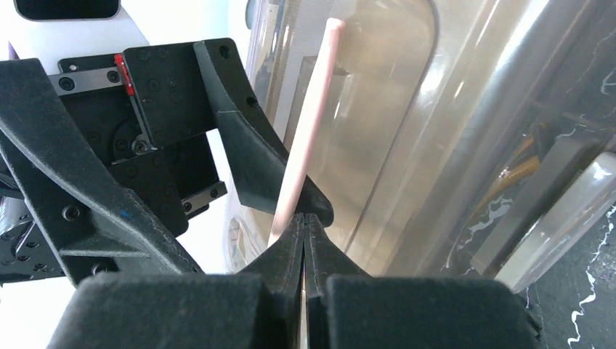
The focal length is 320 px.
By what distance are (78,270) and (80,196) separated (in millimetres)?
46

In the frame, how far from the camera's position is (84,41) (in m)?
0.155

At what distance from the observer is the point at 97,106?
0.156m

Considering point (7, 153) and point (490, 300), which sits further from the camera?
point (7, 153)

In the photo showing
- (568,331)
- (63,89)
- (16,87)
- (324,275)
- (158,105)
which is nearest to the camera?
(324,275)

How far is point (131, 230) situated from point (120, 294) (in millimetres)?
97

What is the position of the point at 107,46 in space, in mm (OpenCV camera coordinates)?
(-105, -69, 163)

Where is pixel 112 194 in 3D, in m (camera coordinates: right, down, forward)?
(-0.076, 0.006, 0.121)

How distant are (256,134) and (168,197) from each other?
0.062 m

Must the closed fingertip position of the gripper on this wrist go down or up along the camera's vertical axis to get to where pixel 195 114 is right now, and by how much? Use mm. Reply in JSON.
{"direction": "up", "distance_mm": 54}

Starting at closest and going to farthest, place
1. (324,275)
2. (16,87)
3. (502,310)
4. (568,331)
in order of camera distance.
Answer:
1. (502,310)
2. (324,275)
3. (16,87)
4. (568,331)

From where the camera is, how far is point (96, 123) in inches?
6.14

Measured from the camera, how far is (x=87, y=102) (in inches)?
6.01

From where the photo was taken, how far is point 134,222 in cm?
11.7

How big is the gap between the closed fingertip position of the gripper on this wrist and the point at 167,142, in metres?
0.081

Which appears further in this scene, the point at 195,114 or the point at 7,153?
the point at 195,114

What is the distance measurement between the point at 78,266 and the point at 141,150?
0.064 metres

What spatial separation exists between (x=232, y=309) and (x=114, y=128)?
164 mm

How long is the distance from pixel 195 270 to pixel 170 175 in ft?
0.260

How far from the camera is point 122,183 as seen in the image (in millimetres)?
157

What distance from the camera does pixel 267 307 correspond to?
0.141 feet

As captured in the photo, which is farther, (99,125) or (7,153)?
(99,125)

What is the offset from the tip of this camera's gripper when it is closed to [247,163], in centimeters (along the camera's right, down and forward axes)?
(-2.6, -2.5, 2.6)

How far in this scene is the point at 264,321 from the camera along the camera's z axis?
4.3cm

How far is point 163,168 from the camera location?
17.3 centimetres

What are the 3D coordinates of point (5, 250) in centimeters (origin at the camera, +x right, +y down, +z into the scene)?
(-20.7, 5.0, 21.3)

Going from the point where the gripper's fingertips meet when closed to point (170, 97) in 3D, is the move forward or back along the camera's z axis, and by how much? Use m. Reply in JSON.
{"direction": "forward", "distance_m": 0.021}
